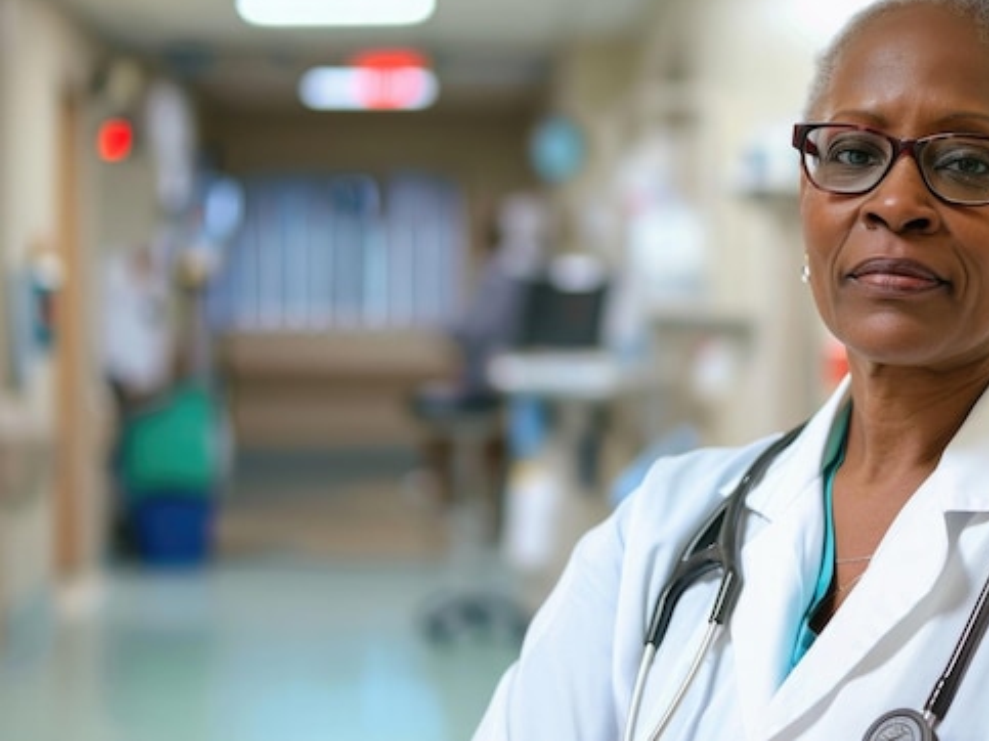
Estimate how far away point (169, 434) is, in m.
6.51
